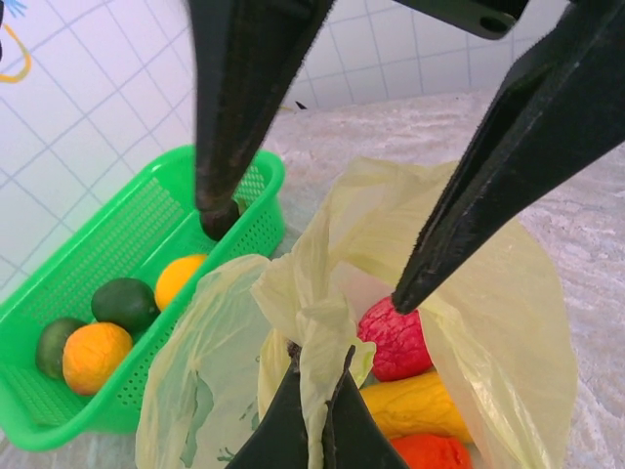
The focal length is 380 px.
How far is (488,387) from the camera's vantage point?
12.8 cm

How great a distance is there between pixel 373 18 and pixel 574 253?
48.0 centimetres

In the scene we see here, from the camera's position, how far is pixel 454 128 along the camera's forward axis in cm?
52.6

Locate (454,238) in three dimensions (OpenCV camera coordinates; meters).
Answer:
(0.029, 0.000, 0.077)

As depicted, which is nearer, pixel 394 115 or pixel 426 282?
pixel 426 282

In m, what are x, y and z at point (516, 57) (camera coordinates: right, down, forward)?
(0.317, -0.278, 0.587)

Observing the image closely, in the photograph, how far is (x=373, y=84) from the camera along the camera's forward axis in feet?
2.33

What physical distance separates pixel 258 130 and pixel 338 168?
1.554 ft

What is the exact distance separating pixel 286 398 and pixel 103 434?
44.4 cm

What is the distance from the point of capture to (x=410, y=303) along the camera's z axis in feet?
0.29

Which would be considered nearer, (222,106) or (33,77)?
(222,106)

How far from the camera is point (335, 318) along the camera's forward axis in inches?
3.73

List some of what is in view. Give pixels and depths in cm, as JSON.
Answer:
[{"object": "pink-red fruit", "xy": [395, 339], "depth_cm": 30.5}]

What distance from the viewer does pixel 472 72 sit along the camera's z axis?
2.063 ft

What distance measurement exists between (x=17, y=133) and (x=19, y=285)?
0.19 meters

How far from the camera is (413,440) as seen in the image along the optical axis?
0.833ft

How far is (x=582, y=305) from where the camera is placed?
31.7 centimetres

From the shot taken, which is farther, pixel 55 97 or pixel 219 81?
pixel 55 97
